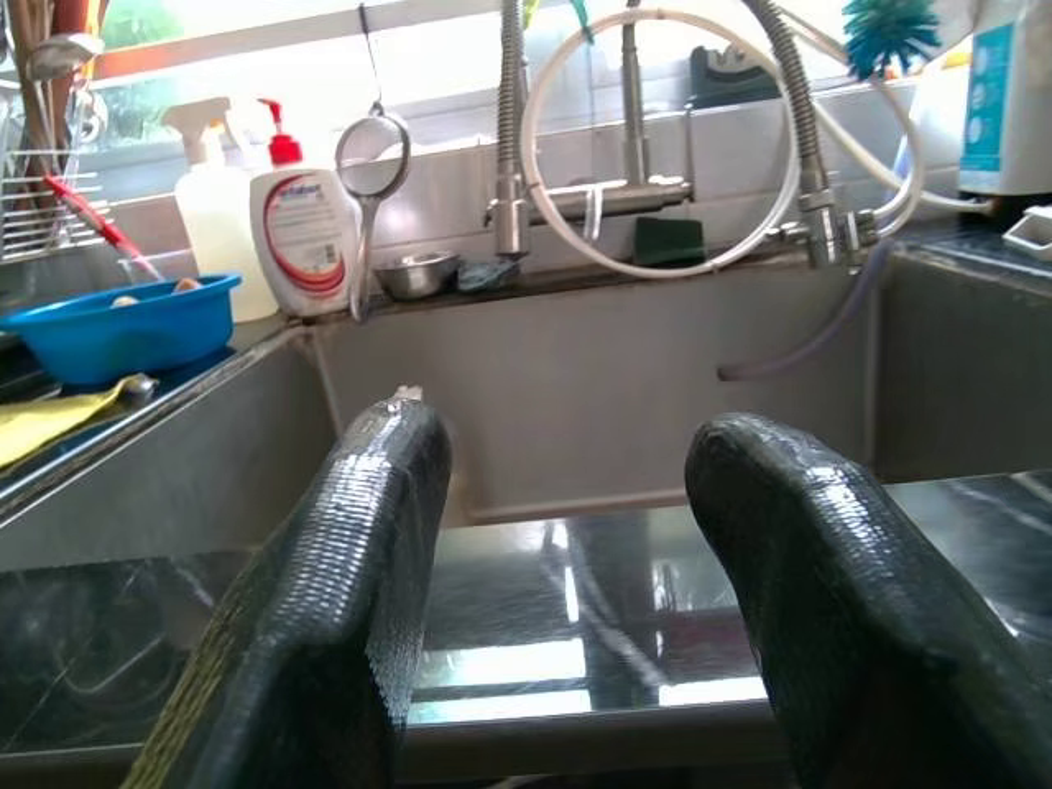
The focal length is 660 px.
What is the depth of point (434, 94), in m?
0.69
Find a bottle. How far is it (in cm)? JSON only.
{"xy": [214, 189], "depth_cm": 60.0}
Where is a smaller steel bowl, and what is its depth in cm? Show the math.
Pixel: (411, 278)
Edge pixels: (380, 283), (455, 271)
Size in the image = sqrt((455 - 380)^2 + (283 - 271)^2) = 76 px
True size: about 7.0 cm
Depth = focal length * true size / size in the image = 660 * 7.0 / 76 = 60.8 cm
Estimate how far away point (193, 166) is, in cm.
60.9
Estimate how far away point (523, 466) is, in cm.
65.2
